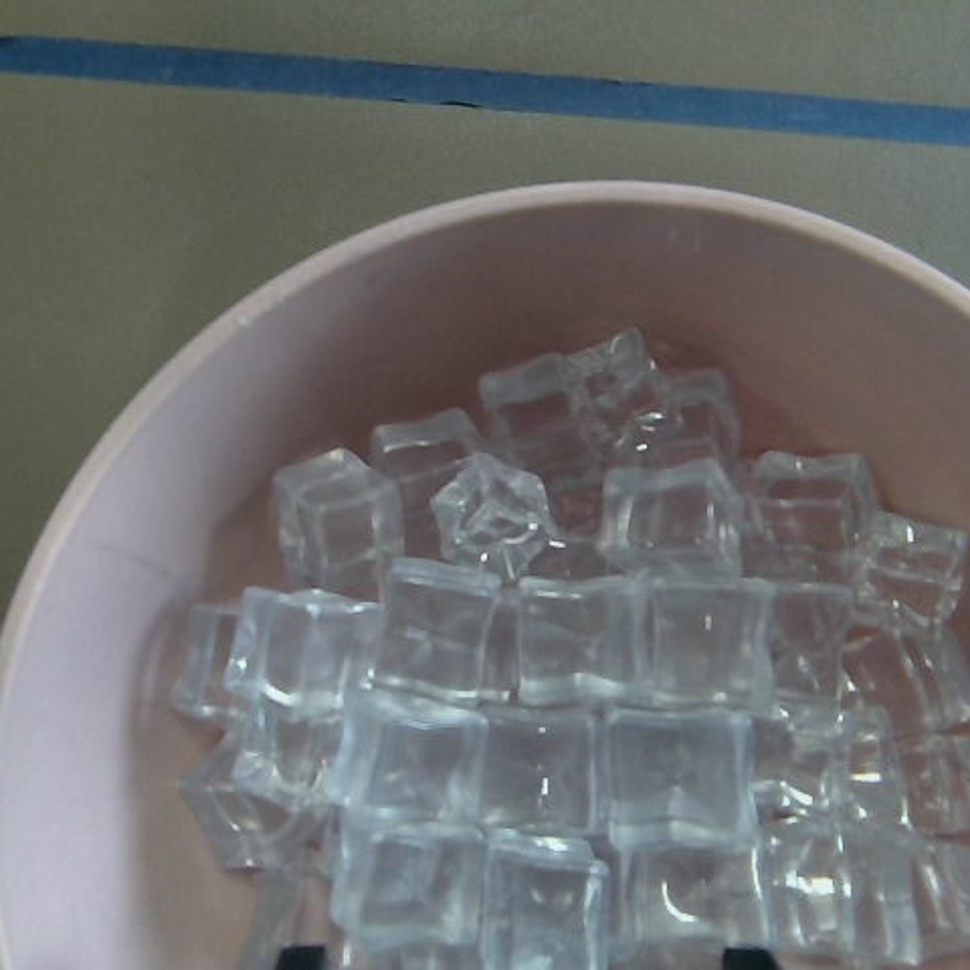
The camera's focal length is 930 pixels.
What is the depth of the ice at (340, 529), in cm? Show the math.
Real span ≈ 3.2 cm
Edges: (333, 451), (347, 592)
Span in pixels = √((347 − 333)² + (592 − 451)²) = 142 px
Distance = focal length × real span / span in pixels = 930 × 3.2 / 142 = 21.0 cm
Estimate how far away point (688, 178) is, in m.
0.246
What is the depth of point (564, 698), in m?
0.184
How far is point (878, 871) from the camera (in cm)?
18.7
